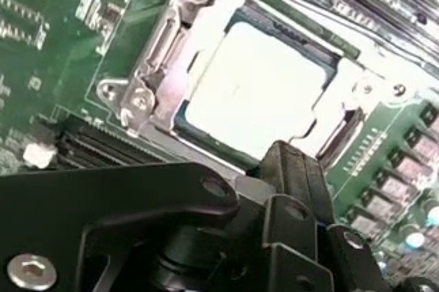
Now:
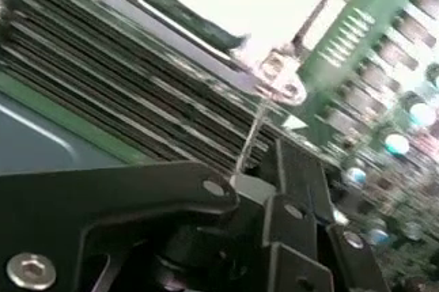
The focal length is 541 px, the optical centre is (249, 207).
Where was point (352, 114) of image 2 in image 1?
[374, 217]
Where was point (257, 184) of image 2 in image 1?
on the gripper
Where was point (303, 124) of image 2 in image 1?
hidden
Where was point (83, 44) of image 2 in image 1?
hidden
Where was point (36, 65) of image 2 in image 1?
hidden
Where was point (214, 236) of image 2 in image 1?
on the gripper
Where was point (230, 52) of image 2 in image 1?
hidden
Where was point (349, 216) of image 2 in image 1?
out of view
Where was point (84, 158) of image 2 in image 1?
hidden
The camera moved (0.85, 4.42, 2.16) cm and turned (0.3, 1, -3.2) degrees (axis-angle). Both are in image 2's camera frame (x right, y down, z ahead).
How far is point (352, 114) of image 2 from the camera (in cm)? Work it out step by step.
In image 1: (374, 217)
Lens distortion: small
With the camera's turn undone = (374, 217) rotated by (-0.3, -1, 3.2) degrees = (363, 226)
Shift in y = 226 - 114 = 112 px
Pixels from centre = 226 - 207 = 19 px
Depth = (focal length * move down - pixels from centre * move ahead) / shift = (541 * 4.42 - 19 * 2.16) / 112 = (2391.22 - 41.04) / 112 = 2350.18 / 112 = 21.0 cm
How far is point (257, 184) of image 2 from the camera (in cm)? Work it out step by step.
In image 1: it moves with the camera, so can't triangulate
Estimated depth: about 13.7 cm
